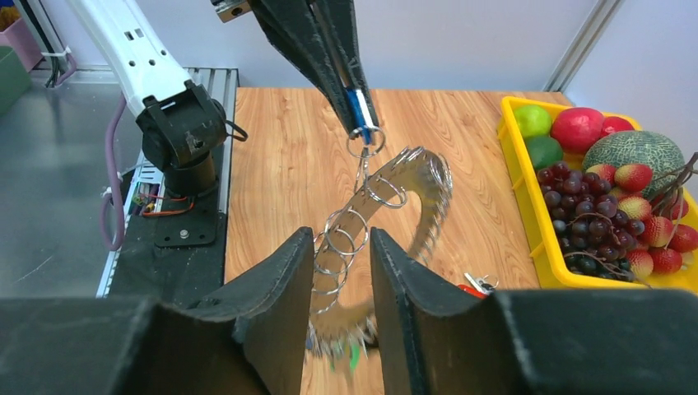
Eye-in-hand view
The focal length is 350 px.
(1) Distance, pixel (170, 287) to pixel (270, 209), in cm? Roughly is fine. Digits only.
Solution: 16
(2) Would you say pixel (269, 25) lies more than 10 centimetres from where the camera is?
Solution: Yes
(3) Please give distance of pixel (478, 34) from pixel (583, 211). Use cm. Roughly is fine. Digits only.
Solution: 45
(4) So how far away from us is pixel (583, 211) in this picture, in cm? Roughly is fine. Digits only.
Solution: 43
(5) Relative to pixel (609, 218), how far back does pixel (478, 34) sit, in cm? Roughly is fine. Digits only.
Solution: 29
(6) Pixel (170, 287) — depth, in cm? Roughly is fine. Digits only.
Solution: 39
(7) I want to know how far pixel (506, 56) is from the camera. Use cm. Roughly is fine. Digits only.
Solution: 76
